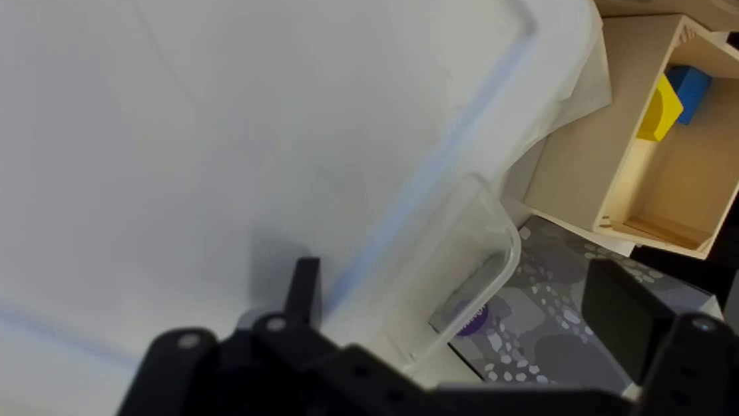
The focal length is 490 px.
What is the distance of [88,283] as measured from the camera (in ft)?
0.467

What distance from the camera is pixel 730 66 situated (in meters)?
0.332

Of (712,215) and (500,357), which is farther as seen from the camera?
(712,215)

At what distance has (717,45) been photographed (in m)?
0.303

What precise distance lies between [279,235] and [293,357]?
0.210 ft

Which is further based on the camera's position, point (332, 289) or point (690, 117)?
point (690, 117)

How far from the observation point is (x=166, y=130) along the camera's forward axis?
0.141 meters

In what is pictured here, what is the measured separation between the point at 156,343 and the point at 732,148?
0.408 metres

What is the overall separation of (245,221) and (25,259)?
0.061 m

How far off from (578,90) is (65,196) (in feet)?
0.944

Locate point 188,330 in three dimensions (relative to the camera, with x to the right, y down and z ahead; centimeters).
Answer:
(-4.0, 2.7, 10.7)

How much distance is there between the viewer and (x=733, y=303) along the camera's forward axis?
1.606m

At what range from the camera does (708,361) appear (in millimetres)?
96

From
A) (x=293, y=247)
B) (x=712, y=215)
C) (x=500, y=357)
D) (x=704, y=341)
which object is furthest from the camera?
(x=712, y=215)

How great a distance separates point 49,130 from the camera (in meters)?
0.131

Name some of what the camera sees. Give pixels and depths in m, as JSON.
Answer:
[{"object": "tote", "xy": [500, 279], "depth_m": 0.208}, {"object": "blue block", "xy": [692, 89], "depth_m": 0.365}]

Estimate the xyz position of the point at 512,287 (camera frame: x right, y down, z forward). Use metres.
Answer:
(0.095, 0.053, 0.327)

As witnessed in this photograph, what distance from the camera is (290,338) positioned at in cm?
10.8
